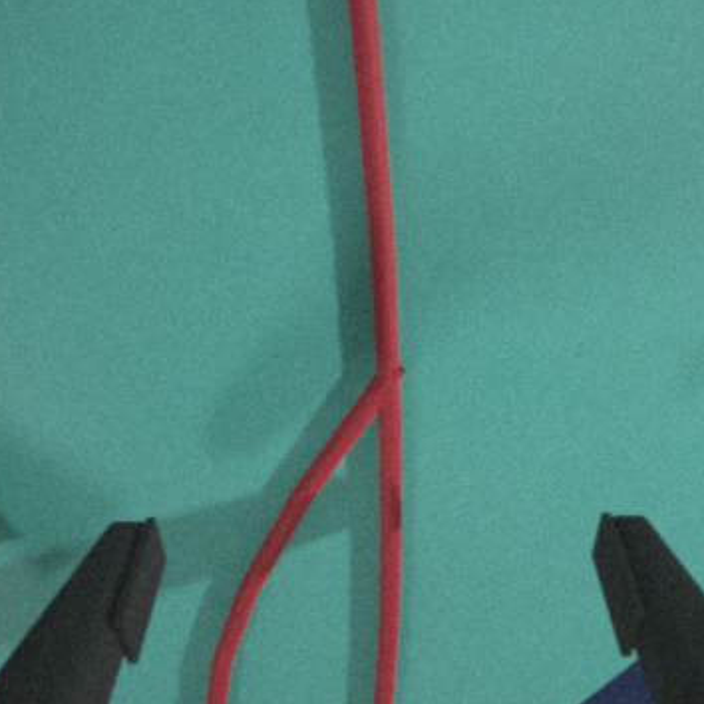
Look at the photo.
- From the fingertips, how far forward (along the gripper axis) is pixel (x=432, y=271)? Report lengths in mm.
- Around 29 mm
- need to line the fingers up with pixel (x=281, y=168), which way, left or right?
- Left
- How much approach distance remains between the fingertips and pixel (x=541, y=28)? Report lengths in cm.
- Around 3.9 cm
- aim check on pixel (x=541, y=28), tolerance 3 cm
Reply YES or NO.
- NO
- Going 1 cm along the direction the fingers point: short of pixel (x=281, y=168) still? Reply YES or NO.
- YES
